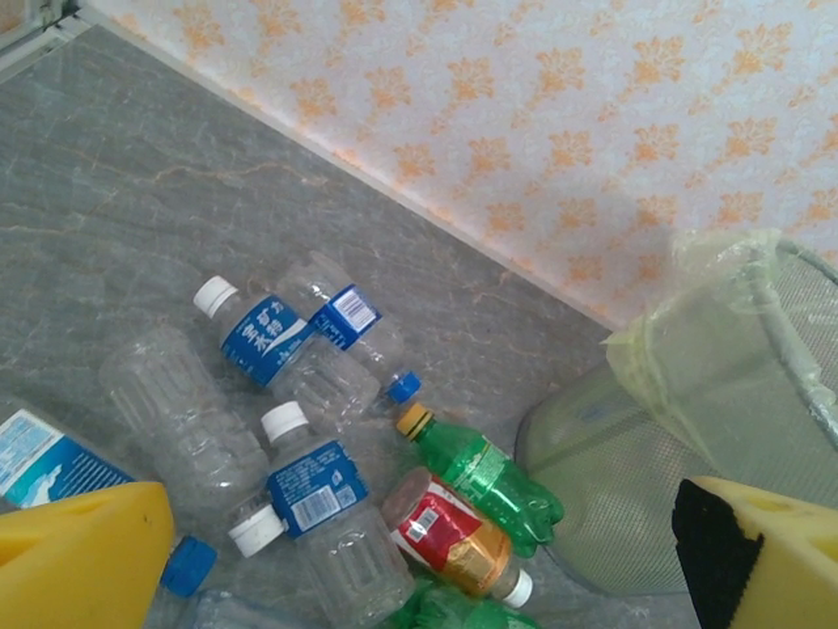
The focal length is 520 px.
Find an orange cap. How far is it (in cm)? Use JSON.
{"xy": [414, 419], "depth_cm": 45.0}
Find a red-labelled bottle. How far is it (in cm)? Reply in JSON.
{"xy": [447, 537], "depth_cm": 38.2}
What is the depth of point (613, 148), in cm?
59.7
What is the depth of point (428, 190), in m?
0.681
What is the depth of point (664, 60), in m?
0.520
